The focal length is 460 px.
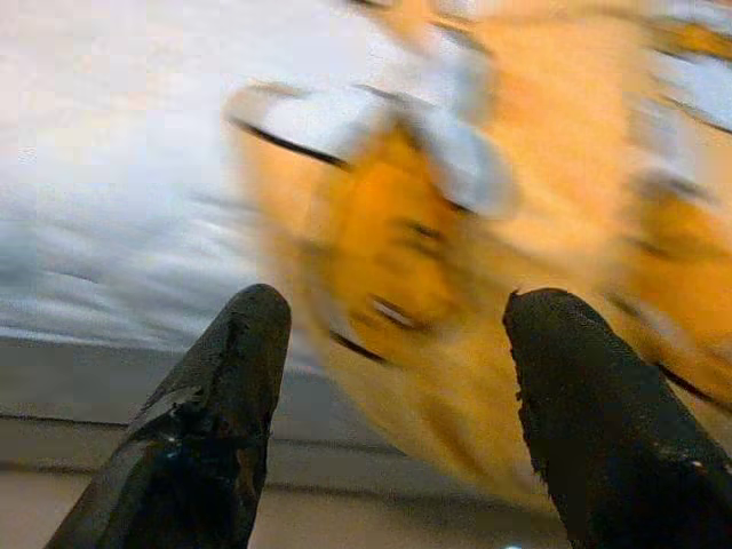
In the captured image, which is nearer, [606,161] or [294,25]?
[606,161]

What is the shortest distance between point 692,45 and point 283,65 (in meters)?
0.397

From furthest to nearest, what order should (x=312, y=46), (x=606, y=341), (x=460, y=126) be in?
1. (x=312, y=46)
2. (x=460, y=126)
3. (x=606, y=341)

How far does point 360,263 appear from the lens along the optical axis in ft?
0.949

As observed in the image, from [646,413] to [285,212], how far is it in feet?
0.860

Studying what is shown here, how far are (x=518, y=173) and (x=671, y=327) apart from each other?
0.452 ft

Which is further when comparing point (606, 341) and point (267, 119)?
point (267, 119)

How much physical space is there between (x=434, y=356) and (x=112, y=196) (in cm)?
24.0

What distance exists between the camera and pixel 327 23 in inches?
16.89

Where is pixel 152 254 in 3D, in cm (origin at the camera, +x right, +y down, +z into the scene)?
(-14.2, -1.1, 30.8)

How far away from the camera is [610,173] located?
0.986ft

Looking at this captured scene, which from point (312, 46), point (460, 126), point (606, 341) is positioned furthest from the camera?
point (312, 46)

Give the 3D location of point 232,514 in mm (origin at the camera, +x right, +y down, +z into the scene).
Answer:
(-19, 34, 66)

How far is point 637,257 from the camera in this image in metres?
0.290

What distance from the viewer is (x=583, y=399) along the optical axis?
71 millimetres

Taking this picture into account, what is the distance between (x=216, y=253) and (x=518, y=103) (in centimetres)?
23.6

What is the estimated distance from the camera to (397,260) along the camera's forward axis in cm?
28.8

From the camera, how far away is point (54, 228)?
30.4cm

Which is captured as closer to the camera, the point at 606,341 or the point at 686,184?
the point at 606,341

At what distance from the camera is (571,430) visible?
0.241 feet

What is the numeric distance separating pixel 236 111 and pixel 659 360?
34.0cm

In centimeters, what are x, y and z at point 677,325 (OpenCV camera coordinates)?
(19.6, 3.4, 29.0)

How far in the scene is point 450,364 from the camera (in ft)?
1.026
